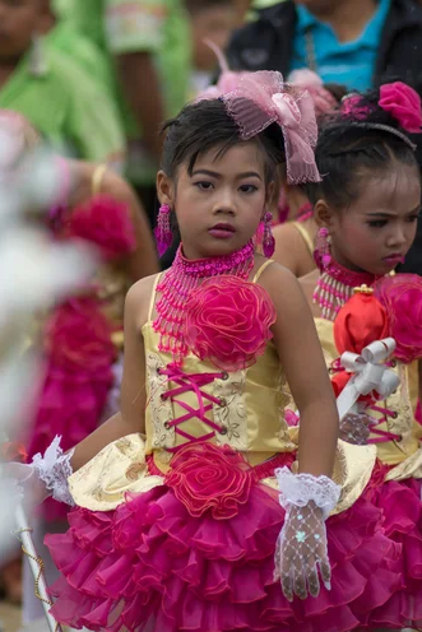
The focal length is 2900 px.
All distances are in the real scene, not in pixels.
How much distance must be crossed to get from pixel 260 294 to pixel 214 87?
8.17 ft

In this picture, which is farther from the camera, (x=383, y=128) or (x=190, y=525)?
(x=383, y=128)

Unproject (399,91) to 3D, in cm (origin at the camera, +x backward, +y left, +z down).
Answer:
(-644, -42, -50)

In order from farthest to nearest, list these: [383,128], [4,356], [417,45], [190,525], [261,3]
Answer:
[261,3] → [417,45] → [383,128] → [190,525] → [4,356]

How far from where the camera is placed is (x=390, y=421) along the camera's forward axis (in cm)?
620

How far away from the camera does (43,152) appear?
7.61 meters

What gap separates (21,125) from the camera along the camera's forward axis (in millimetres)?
7434

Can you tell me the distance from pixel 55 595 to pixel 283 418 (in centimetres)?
56

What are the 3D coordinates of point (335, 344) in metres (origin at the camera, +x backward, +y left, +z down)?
(-6.17, -0.27, 0.06)

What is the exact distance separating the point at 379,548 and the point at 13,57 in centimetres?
528

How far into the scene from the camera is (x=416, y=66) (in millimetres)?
8671

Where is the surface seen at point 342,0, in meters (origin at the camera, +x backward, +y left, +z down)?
(-9.00, -0.41, -0.98)

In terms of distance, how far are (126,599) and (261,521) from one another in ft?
0.99

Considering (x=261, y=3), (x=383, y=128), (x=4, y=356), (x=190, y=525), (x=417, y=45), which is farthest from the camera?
(x=261, y=3)

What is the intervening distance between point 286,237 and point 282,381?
152 centimetres

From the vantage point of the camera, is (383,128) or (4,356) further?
(383,128)

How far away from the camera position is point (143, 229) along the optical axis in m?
8.59

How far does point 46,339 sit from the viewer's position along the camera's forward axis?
463 centimetres

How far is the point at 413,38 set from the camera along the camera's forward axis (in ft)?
28.8

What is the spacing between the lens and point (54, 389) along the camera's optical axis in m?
8.05

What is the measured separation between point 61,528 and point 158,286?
8.86 feet

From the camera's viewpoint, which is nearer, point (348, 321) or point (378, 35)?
point (348, 321)

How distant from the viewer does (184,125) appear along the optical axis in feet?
18.1
